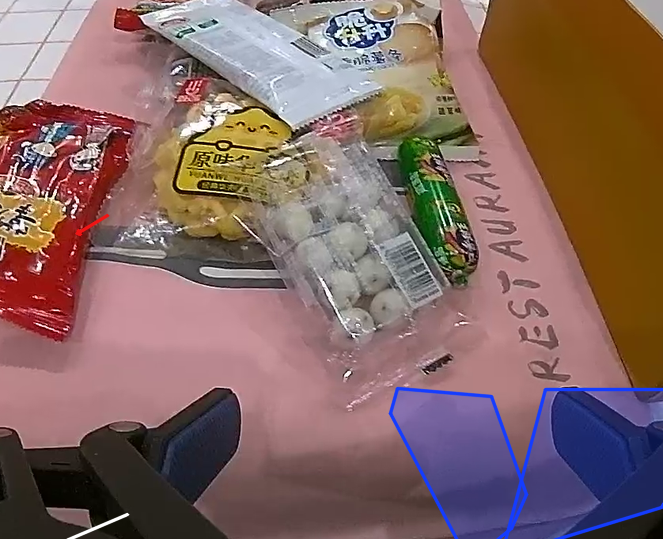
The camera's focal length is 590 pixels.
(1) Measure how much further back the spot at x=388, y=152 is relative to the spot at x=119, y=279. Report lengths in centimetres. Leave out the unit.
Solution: 6.7
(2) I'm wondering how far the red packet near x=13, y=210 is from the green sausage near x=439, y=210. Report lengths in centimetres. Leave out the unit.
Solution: 18.1
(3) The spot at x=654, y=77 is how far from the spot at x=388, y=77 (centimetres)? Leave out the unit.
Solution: 13.6
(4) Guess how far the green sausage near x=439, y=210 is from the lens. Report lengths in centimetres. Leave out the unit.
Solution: 25.4
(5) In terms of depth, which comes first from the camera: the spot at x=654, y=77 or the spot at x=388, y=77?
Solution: spot at x=654, y=77
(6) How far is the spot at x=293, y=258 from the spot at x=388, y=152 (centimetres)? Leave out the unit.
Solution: 10.0
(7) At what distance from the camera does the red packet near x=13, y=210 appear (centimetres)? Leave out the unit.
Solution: 21.6
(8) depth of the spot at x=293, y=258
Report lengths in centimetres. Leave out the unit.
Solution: 22.6
